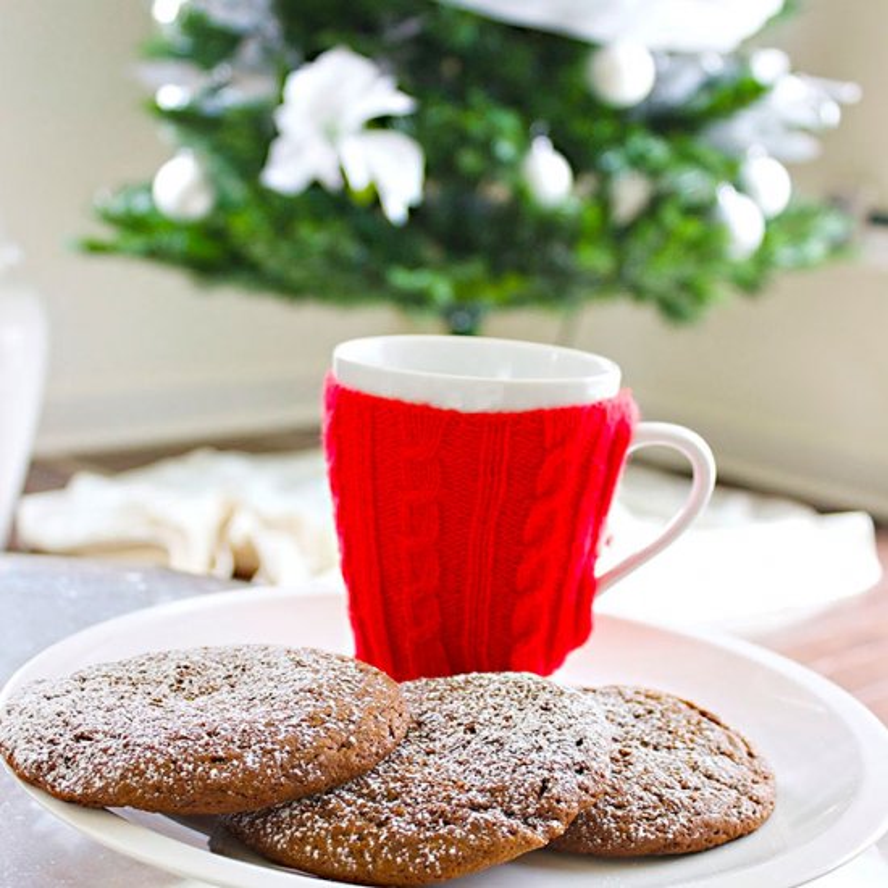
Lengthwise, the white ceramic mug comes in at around 123 mm.
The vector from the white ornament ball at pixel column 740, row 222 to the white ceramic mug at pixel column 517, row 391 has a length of 1043 mm.
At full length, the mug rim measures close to 88 mm.
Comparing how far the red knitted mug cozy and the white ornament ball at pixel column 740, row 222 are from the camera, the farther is the white ornament ball.
